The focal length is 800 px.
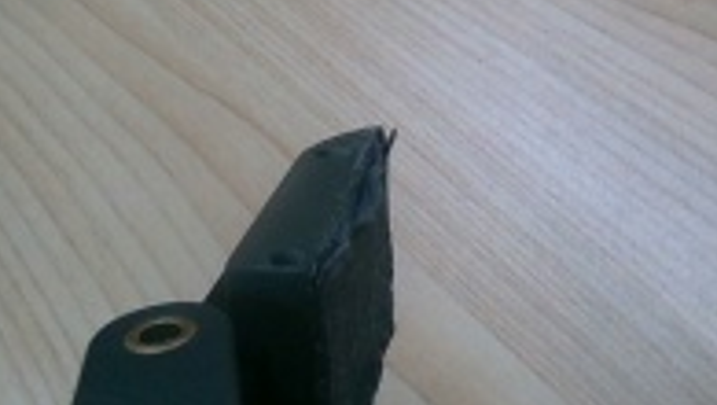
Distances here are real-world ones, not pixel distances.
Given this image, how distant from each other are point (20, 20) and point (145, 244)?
0.313 feet

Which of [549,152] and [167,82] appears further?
[167,82]

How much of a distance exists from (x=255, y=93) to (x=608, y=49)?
0.297 feet

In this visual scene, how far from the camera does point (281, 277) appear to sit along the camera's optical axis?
70mm

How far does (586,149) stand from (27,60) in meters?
0.166

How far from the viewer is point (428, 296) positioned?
17.3 centimetres

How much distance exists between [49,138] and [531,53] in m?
0.133

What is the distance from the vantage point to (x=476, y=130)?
184mm

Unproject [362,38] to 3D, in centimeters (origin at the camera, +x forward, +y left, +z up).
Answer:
(20.7, -0.1, 4.2)

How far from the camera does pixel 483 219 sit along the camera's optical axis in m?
0.175

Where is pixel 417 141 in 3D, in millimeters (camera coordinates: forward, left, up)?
(189, -14, 14)

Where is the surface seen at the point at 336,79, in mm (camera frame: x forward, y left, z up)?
(205, 5, 31)

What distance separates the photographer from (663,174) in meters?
0.163

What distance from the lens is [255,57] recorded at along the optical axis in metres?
0.218

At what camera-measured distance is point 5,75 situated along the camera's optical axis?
24.9cm

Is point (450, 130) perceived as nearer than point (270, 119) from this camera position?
Yes

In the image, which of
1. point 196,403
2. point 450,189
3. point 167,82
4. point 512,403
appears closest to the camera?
point 196,403

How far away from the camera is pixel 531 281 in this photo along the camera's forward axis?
166 mm

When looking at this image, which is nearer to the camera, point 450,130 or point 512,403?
point 512,403

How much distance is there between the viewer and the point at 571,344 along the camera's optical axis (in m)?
0.158

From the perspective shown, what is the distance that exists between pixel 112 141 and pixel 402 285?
0.094 m

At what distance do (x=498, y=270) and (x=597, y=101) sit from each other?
0.147ft

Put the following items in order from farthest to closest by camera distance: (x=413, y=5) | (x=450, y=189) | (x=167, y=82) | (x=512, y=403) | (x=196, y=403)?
(x=167, y=82) → (x=413, y=5) → (x=450, y=189) → (x=512, y=403) → (x=196, y=403)
